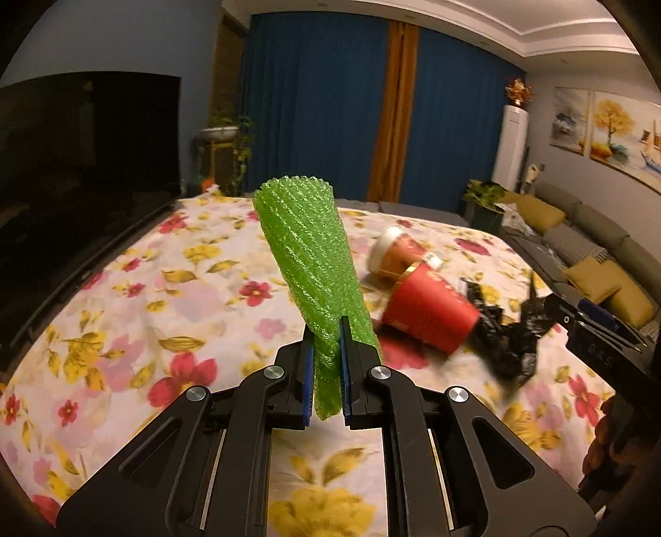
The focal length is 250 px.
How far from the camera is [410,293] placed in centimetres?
22.0

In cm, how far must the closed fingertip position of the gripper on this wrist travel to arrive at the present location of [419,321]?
12.2

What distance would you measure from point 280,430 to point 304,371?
0.371 feet

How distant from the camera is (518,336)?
18.7 cm

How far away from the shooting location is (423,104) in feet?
7.643

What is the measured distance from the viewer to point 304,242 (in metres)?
0.105

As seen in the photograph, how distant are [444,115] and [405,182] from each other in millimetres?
1002

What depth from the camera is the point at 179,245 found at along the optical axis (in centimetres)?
35.1

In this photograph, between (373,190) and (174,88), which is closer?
(174,88)

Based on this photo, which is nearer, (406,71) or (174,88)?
(174,88)

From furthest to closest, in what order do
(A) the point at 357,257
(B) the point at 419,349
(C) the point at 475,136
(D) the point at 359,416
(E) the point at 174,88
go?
(C) the point at 475,136 > (E) the point at 174,88 > (A) the point at 357,257 > (B) the point at 419,349 > (D) the point at 359,416

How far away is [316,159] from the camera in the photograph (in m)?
2.741

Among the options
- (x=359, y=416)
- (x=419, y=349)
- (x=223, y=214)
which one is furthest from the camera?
(x=223, y=214)

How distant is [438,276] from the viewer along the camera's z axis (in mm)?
232

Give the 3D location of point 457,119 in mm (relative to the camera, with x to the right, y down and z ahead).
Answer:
(1556, -1726, 2364)

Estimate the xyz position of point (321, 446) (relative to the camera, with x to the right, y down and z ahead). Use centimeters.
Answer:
(-0.4, 12.6, 14.0)

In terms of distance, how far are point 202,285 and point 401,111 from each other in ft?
9.631

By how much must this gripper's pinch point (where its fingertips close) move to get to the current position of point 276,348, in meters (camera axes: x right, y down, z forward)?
(-0.045, 0.042, 0.083)

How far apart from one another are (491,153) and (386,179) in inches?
59.10

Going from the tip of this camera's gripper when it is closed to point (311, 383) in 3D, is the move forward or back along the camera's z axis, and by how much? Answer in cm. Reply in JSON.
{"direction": "back", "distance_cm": 5.8}

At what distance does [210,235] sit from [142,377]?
0.278 m

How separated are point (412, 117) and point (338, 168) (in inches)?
42.70

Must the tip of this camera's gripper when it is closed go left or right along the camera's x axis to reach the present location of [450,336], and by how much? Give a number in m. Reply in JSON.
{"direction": "right", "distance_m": 0.111}

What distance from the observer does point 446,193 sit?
283.0 centimetres

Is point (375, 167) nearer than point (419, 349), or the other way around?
point (419, 349)

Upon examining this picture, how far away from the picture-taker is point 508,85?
196.5cm

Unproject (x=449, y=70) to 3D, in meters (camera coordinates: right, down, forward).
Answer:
(1.442, -2.280, 2.056)
